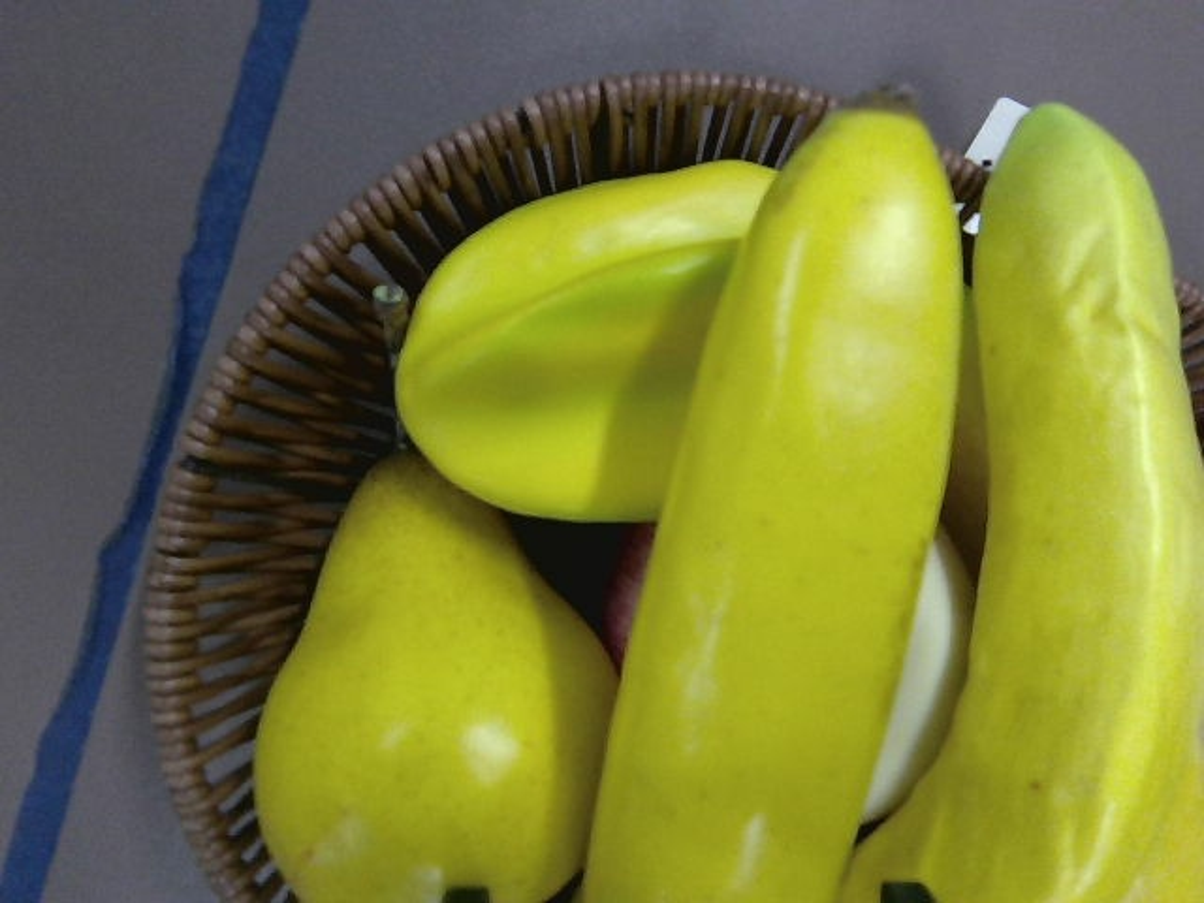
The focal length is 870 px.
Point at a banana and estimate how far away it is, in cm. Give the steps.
Location: (796, 531)
Edges: (670, 486), (924, 549)
Size in pixels = sqrt((924 - 670)^2 + (549 - 486)^2) = 262 px
Actual size ≈ 3.8 cm
Depth = focal length * actual size / size in pixels = 870 * 3.8 / 262 = 12.6 cm
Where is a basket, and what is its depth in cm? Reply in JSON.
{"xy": [290, 422], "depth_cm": 17.9}
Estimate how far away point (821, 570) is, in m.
0.12
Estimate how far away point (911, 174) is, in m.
0.12
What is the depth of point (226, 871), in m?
0.17
